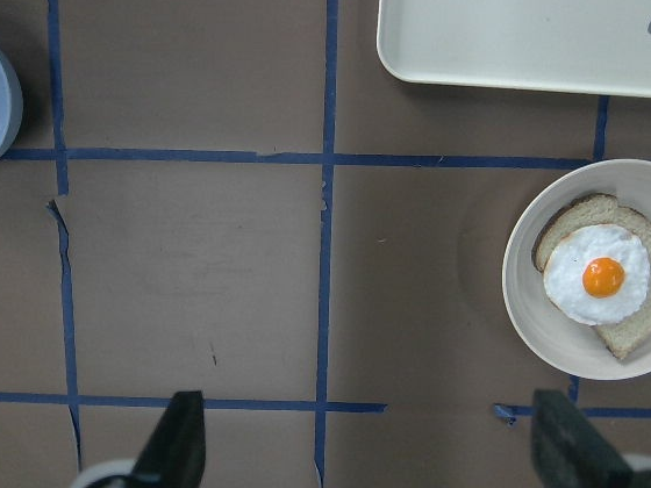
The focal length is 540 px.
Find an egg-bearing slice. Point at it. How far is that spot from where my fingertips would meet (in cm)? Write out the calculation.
Where the fingertips would meet: pixel (363, 404), depth ≈ 16.0 cm
Egg-bearing slice: pixel (595, 273), depth ≈ 46.3 cm
Forward = object depth - fingertip depth = 46.3 - 16.0 = 30.3 cm
Right of the fingertips ≈ 22.3 cm
Down from the fingertips ≈ -0.4 cm
Distance = √(forward² + right² + down²) = √(30.3² + 22.3² + (-0.4)²) = 37.6 cm
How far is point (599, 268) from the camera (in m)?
0.463
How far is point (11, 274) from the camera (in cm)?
50.1
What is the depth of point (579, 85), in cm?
46.7
